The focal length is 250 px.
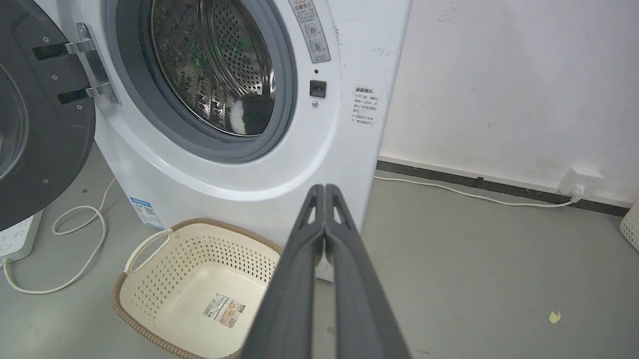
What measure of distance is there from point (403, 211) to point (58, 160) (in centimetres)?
86.0

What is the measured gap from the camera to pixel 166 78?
0.49 m

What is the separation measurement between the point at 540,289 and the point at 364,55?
2.463ft

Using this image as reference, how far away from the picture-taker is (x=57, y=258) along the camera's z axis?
0.64m

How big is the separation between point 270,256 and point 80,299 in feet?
1.60

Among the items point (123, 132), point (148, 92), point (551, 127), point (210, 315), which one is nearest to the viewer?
point (148, 92)

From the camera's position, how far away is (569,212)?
808 mm

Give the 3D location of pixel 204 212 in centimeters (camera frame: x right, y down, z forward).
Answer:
(-26.3, 8.5, 56.1)

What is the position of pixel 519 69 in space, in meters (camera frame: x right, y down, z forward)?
(0.566, -0.300, 0.666)

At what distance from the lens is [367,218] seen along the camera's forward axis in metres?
0.78

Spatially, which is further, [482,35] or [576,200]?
[576,200]

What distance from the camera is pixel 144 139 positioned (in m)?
0.51

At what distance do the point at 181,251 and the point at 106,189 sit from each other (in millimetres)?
536

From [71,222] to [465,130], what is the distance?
4.269ft

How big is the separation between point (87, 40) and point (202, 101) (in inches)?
8.40

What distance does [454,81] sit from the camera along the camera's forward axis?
0.73m

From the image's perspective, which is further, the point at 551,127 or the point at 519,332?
the point at 551,127

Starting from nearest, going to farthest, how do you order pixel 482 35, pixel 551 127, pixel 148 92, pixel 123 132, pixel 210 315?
pixel 148 92
pixel 123 132
pixel 210 315
pixel 482 35
pixel 551 127

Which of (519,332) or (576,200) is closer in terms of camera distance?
(519,332)

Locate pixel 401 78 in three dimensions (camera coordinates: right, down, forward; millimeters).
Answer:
(264, -311, 773)

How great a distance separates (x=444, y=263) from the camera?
2.176ft

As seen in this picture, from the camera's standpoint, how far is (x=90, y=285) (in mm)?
585

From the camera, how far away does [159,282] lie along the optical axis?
20.78 inches
